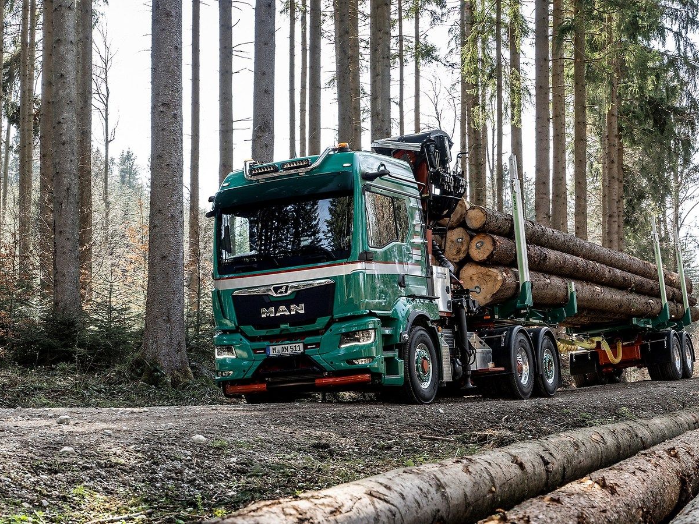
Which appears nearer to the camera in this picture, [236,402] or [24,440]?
[24,440]

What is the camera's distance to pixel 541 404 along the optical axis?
29.9 ft

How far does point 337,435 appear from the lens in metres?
6.09

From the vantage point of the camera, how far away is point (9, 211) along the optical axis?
2771 centimetres

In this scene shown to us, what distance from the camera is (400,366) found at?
8624mm

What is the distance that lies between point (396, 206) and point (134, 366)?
14.7 feet

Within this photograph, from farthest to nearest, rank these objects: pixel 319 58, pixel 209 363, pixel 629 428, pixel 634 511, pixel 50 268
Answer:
pixel 319 58 > pixel 50 268 > pixel 209 363 > pixel 629 428 > pixel 634 511

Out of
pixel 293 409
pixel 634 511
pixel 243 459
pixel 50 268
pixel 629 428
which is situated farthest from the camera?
pixel 50 268

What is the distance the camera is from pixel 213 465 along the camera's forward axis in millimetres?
4725

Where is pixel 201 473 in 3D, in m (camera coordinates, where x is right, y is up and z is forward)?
(-0.88, -1.27, 4.53)

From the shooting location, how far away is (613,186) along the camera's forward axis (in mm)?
22266

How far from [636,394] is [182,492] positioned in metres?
8.95

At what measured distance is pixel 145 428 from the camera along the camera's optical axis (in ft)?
18.9

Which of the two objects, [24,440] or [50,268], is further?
[50,268]

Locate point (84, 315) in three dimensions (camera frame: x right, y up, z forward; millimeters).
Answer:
(-4370, -888, 12495)

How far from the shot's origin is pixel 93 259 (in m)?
23.7

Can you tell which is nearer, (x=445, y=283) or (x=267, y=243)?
(x=267, y=243)

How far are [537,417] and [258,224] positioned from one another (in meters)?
3.88

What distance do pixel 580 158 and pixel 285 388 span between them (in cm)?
1507

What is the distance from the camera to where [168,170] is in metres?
10.8

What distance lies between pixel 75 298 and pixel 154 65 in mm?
4272

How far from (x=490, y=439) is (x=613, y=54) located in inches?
638

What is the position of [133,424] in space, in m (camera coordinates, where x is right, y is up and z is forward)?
(-1.72, -1.30, 6.03)
